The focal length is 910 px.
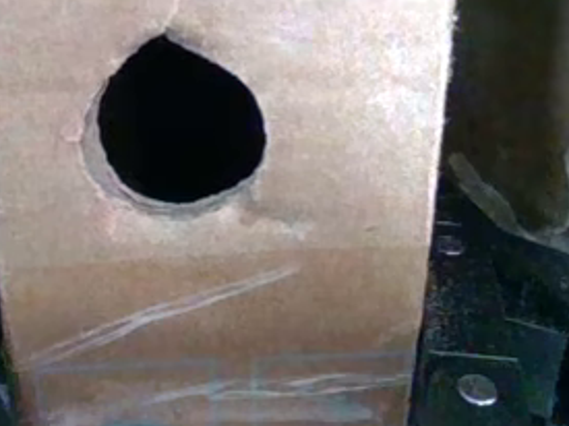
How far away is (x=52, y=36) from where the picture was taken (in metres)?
0.090

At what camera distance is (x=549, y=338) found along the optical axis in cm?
11.7

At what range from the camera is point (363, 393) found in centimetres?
11.5

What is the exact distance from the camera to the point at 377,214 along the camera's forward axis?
104 mm

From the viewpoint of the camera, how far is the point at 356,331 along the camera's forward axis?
111 mm

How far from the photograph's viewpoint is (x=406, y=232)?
10.6 centimetres

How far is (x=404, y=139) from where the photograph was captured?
0.100 meters

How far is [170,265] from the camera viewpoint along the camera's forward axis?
104 millimetres

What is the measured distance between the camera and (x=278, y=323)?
0.358 ft
